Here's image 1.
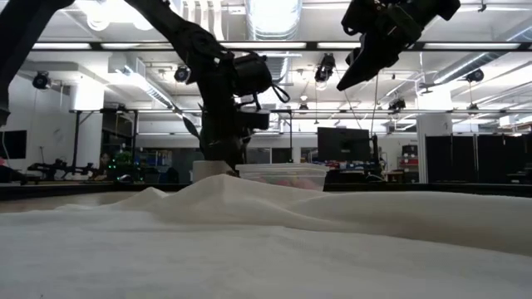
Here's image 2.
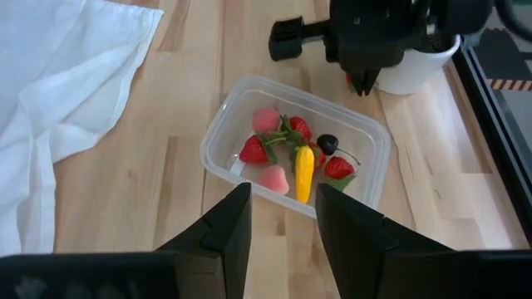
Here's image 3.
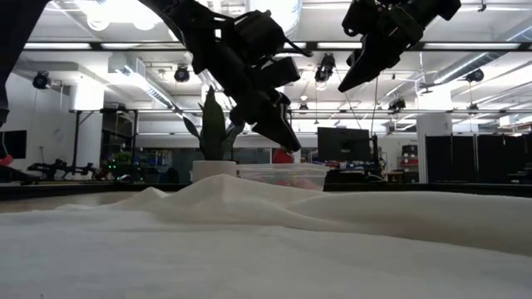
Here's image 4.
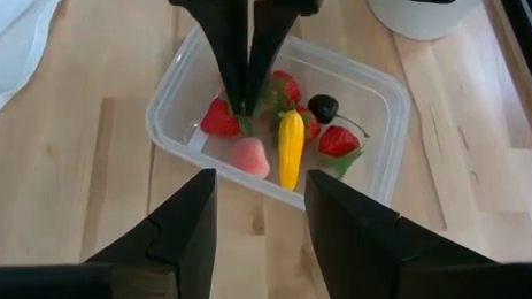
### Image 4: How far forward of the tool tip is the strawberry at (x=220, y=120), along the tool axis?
Approx. 17.5 cm.

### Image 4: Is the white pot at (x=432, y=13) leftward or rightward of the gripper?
Right.

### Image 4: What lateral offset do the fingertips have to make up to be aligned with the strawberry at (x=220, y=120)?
2.2 cm left.

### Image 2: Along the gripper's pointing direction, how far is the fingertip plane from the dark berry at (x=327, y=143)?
Approx. 19.3 cm.

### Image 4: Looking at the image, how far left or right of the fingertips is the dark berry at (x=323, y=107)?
6.1 cm right.

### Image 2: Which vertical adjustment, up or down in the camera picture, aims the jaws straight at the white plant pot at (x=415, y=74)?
Up.

